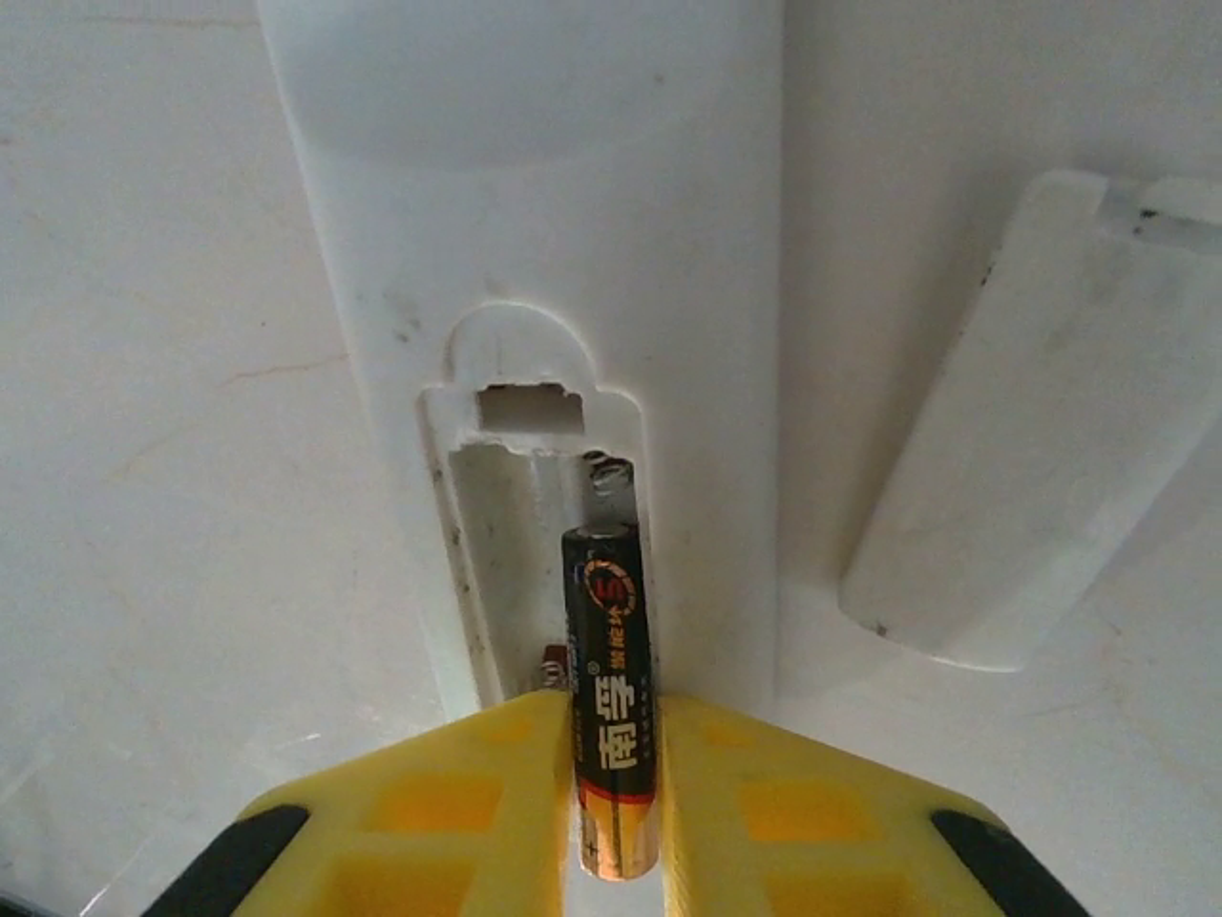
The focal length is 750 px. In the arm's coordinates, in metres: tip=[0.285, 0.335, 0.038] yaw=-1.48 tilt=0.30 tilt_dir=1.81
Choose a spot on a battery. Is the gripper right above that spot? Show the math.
Battery: pixel (604, 577)
Where the gripper would land: (618, 726)
Error right in the picture ≈ -0.003 m
Error up in the picture ≈ 0.021 m
Picture right, in the arm's axes = (cos(yaw), sin(yaw)) = (cos(-1.48), sin(-1.48)) = (0.091, -0.996)
Picture up, in the arm's axes = (-sin(yaw), cos(yaw)) = (0.996, 0.091)
Move = error right × picture right + error up × picture up = -0.003 × (0.091, -0.996) + 0.021 × (0.996, 0.091) = (0.021, 0.005) m
Goal = tip + move = (0.285, 0.335) + (0.021, 0.005) = (0.306, 0.340) m
Length of the move = √(0.021² + 0.005²) = 0.022 m
Lined up (within 0.02 m)? 0.022 ≥ 0.02, so no
